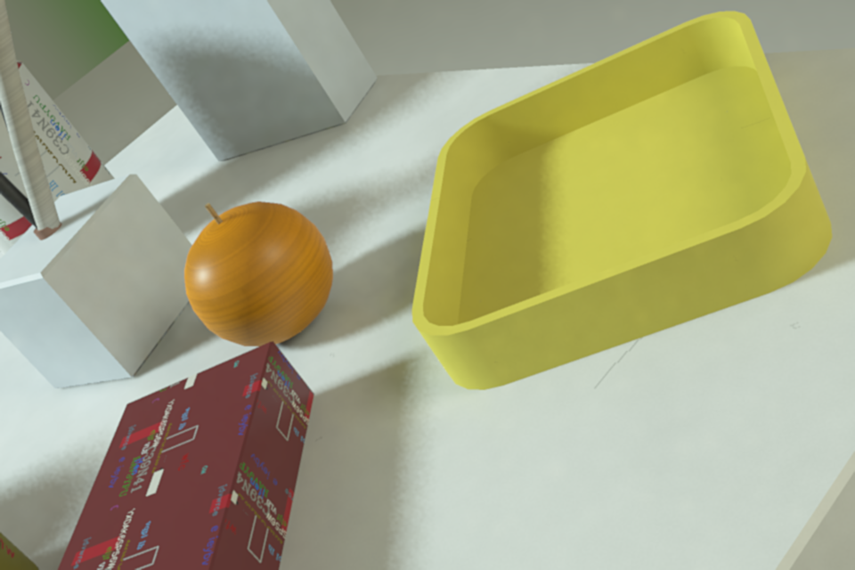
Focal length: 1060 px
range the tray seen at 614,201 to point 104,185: 11.2 inches
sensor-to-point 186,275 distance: 18.6 inches
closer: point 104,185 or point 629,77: Point 629,77
